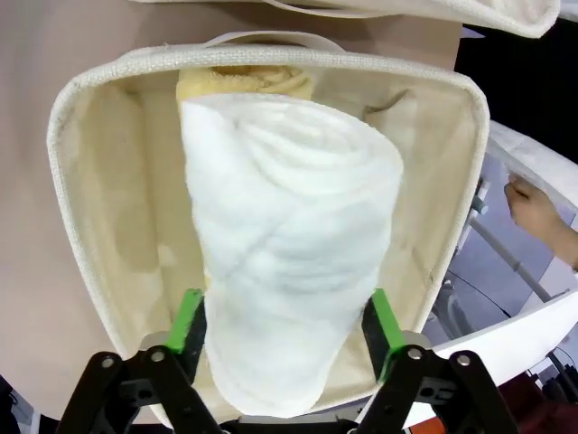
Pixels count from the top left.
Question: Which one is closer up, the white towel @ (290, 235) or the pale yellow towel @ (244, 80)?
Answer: I'd say the white towel.

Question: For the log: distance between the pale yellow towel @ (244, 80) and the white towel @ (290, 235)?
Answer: Around 85 millimeters.

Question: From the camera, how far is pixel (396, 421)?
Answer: Estimated at 75 millimeters.

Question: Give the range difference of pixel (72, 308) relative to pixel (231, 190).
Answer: The gap is 178 millimeters.

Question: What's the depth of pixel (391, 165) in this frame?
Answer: 114 millimeters.

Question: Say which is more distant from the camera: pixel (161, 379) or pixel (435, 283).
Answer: The farther one is pixel (435, 283).

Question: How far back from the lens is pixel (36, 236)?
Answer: Estimated at 234 millimeters.

